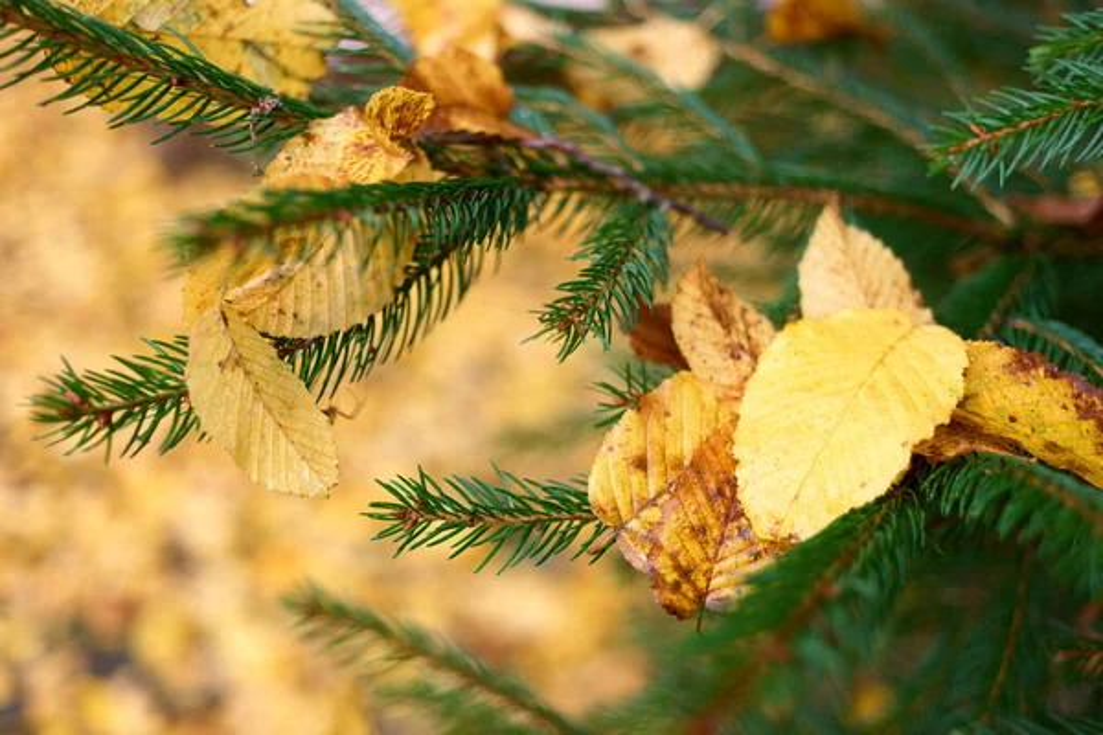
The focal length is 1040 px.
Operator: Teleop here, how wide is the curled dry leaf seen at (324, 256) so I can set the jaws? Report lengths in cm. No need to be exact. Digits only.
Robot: 4
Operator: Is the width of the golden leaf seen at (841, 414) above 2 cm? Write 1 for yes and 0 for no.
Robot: 1
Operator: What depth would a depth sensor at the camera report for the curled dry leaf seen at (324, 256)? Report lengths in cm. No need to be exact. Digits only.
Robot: 25
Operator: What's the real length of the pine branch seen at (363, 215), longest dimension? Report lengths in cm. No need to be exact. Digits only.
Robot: 8
